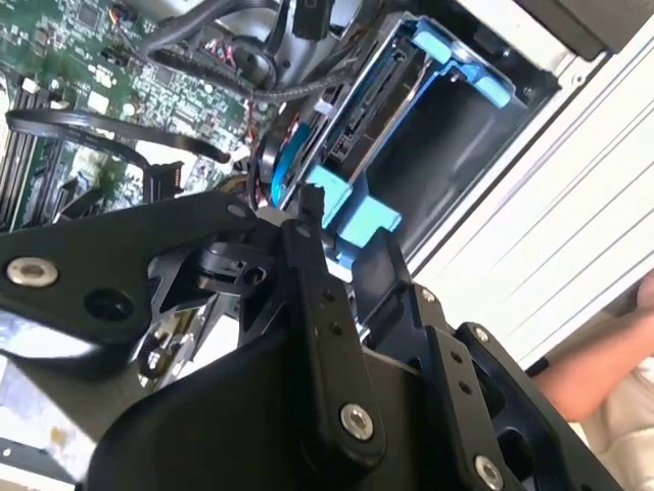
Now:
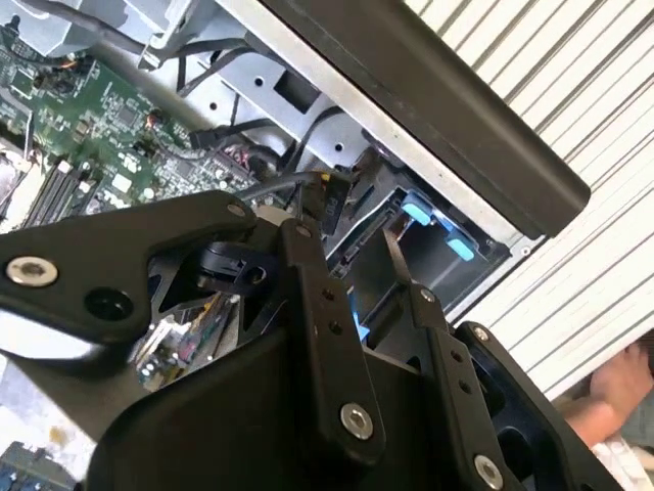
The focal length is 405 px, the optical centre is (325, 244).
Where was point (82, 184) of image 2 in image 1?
[53, 104]
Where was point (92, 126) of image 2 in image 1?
[52, 34]
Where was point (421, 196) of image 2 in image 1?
[436, 25]
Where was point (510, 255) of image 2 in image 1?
[558, 88]
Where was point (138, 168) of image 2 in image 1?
[113, 81]
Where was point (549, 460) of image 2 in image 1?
on the gripper
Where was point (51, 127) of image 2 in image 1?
[8, 41]
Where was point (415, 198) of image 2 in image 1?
[429, 27]
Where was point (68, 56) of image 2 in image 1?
out of view
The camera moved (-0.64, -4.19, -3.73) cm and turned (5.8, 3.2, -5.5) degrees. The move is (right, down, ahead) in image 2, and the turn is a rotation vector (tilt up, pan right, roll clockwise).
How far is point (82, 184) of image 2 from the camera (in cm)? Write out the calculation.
Same point in image 1: (53, 104)
Lens distortion: small
Without the rotation = (53, 104) rotated by (-5.8, -3.2, 5.5) degrees = (42, 118)
Shift in y = 118 - 184 = -66 px
Pixels from centre = 118 - 244 = -126 px
Depth = (focal length * move down - pixels from centre * move ahead) / shift = (405 * (-4.19) - (-126) * (-3.73)) / (-66) = (-1696.95 - 469.98) / (-66) = -2166.93 / (-66) = 32.8 cm
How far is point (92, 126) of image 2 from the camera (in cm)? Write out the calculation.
Same point in image 1: (52, 34)
Lens distortion: small
Without the rotation = (52, 34) rotated by (-5.8, -3.2, 5.5) degrees = (52, 51)
Shift in y = 51 - 126 = -75 px
Pixels from centre = 51 - 244 = -193 px
Depth = (focal length * move down - pixels from centre * move ahead) / shift = (405 * (-4.19) - (-193) * (-3.73)) / (-75) = (-1696.95 - 719.89) / (-75) = -2416.84 / (-75) = 32.2 cm
